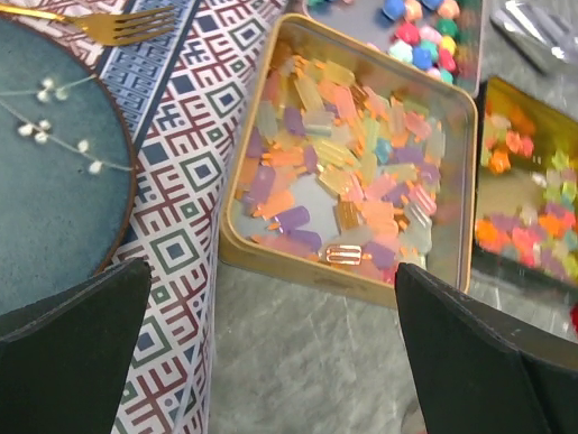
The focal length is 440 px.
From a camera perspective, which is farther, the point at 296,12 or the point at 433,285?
the point at 296,12

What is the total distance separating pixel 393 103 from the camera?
1.268 ft

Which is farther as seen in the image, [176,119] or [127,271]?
[176,119]

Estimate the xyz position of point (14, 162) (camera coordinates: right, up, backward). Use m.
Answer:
(-0.169, 0.034, -0.269)

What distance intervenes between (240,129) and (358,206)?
4.53 inches

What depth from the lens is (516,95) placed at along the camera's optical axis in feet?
1.315

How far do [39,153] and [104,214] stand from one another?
59 mm

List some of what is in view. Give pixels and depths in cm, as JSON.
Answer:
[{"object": "gold fork", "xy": [100, 22], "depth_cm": 32.0}, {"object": "teal plate", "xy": [10, 160], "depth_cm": 26.8}]

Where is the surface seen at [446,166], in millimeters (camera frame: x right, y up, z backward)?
(137, 44, -382)

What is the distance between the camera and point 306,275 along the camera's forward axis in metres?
0.302

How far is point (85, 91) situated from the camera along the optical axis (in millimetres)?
282

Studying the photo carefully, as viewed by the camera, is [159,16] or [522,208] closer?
[159,16]

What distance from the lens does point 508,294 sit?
39.7cm

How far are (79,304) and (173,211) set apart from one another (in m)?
0.207

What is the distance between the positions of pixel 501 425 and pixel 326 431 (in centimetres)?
25.6

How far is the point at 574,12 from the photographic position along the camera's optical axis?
0.567 m

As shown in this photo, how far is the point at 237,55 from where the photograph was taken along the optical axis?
1.151 feet

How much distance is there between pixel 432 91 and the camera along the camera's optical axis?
1.220 ft
